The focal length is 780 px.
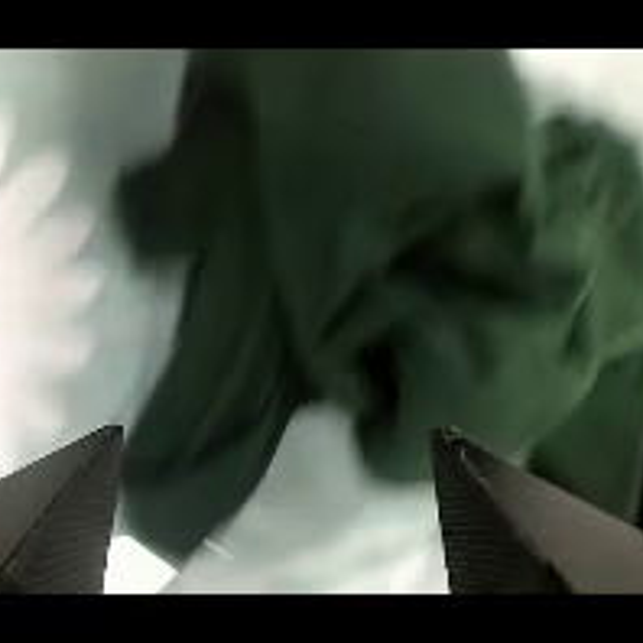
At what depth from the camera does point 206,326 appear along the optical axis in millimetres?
291

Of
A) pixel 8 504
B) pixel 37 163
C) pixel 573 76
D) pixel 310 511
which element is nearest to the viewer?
pixel 8 504

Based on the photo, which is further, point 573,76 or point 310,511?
point 573,76

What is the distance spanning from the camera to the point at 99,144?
9.84 inches

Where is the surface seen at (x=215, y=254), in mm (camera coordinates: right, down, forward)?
(-39, -25, 287)

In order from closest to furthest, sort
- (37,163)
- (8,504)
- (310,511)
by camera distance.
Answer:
(8,504) → (37,163) → (310,511)

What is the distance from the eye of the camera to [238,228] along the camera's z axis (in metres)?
0.288

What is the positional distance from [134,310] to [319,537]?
15.0 centimetres

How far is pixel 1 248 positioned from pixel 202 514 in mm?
132

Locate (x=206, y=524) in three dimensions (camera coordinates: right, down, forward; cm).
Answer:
(-4.6, 8.1, 30.7)

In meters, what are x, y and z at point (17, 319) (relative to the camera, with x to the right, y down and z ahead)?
(-0.095, -0.001, 0.239)

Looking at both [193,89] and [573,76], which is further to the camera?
[573,76]

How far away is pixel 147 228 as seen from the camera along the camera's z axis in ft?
0.885

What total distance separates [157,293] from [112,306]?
0.019 metres

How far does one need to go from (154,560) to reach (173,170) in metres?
0.147

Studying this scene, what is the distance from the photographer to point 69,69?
0.238m

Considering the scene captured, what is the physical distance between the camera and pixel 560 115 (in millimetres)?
459

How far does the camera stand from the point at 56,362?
9.92 inches

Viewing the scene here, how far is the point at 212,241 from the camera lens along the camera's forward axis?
11.24 inches

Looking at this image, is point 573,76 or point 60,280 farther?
point 573,76

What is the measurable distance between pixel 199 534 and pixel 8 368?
0.355ft

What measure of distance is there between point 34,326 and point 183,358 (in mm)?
61

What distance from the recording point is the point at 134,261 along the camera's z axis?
268 mm
